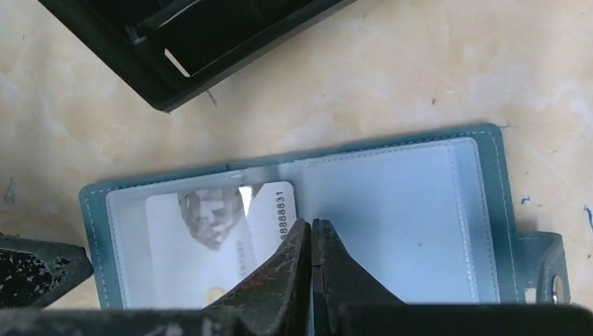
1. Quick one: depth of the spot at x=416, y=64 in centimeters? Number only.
15.9
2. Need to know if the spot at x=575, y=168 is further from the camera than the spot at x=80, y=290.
no
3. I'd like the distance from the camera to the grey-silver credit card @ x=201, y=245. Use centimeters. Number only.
16.2
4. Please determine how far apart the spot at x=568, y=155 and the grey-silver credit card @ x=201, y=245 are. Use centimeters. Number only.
13.8
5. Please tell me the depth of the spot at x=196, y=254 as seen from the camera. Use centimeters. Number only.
16.2
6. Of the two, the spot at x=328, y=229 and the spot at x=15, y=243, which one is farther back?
spot at x=15, y=243
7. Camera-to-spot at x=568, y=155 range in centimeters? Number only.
15.3
